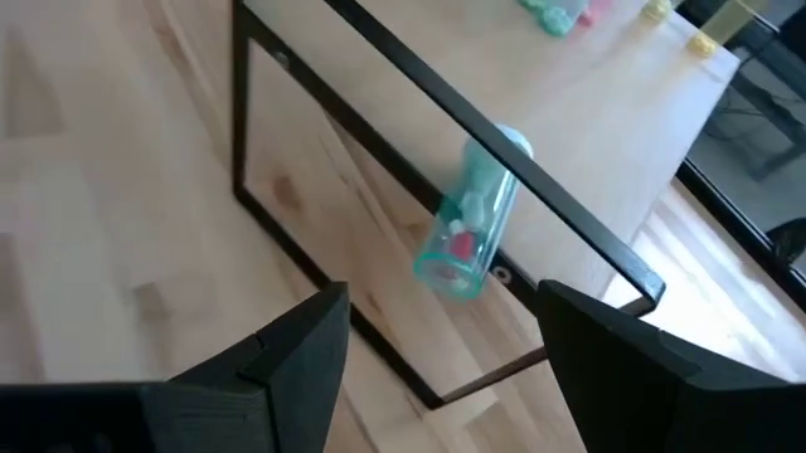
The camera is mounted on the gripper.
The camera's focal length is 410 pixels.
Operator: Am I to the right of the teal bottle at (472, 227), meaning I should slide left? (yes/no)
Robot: No
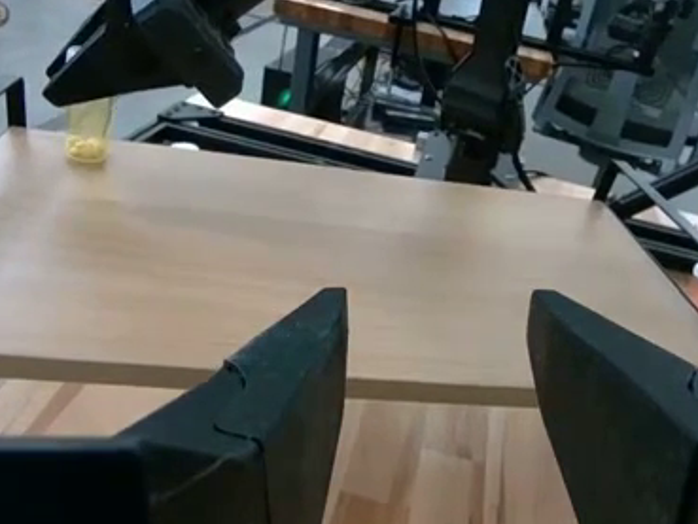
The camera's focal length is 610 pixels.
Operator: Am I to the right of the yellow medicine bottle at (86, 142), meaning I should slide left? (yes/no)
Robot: Yes
